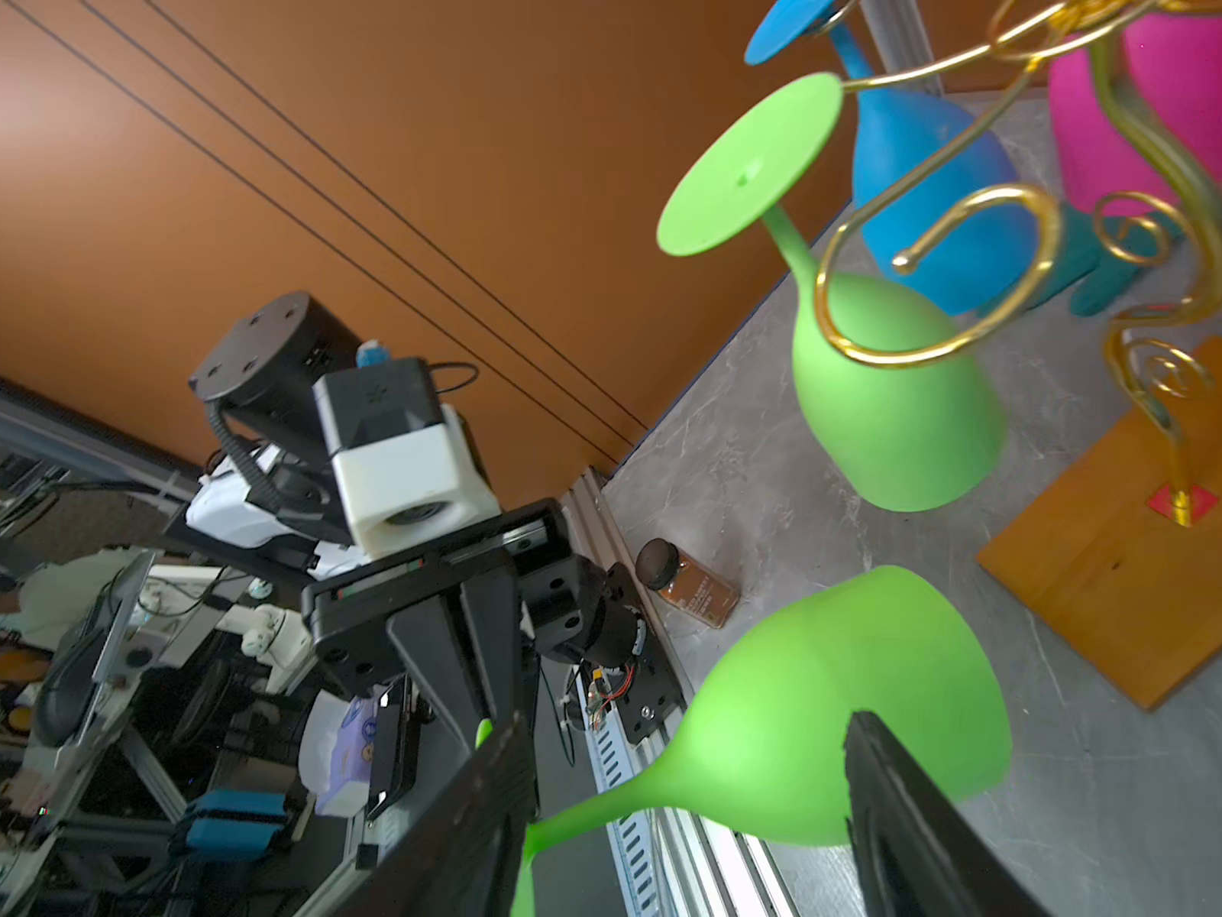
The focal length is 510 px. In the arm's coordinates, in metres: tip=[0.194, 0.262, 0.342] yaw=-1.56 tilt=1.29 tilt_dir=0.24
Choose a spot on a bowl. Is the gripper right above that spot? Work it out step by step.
Bowl: at (805, 739)
Where the gripper would land: (1042, 875)
Gap right in the picture ≈ -0.016 m
Gap up in the picture ≈ 0.019 m
Picture right, in the arm's axes = (cos(yaw), sin(yaw)) = (cos(-1.56), sin(-1.56)) = (0.011, -1.000)
Picture up, in the arm's axes = (-sin(yaw), cos(yaw)) = (1.000, 0.011)
Move = gap right × picture right + gap up × picture up = -0.016 × (0.011, -1.000) + 0.019 × (1.000, 0.011) = (0.019, 0.016) m
New position = tip + move = (0.194, 0.262) + (0.019, 0.016) = (0.213, 0.278) m
Length of the move = √(0.019² + 0.016²) = 0.025 m
Lined up (within 0.02 m)? 0.025 ≥ 0.02, so no
